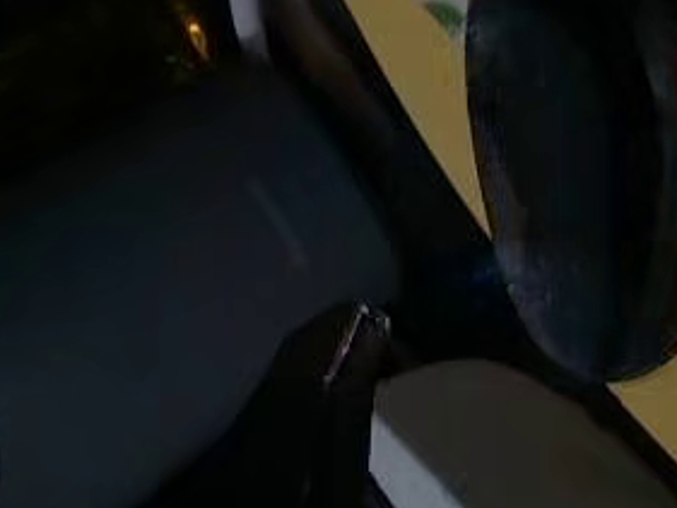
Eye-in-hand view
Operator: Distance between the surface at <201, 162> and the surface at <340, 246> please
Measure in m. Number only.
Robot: 0.056
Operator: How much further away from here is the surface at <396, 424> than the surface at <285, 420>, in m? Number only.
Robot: 0.159
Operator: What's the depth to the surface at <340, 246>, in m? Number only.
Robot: 0.349
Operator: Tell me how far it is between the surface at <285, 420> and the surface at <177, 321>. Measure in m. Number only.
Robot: 0.242
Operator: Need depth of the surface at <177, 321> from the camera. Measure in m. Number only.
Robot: 0.329
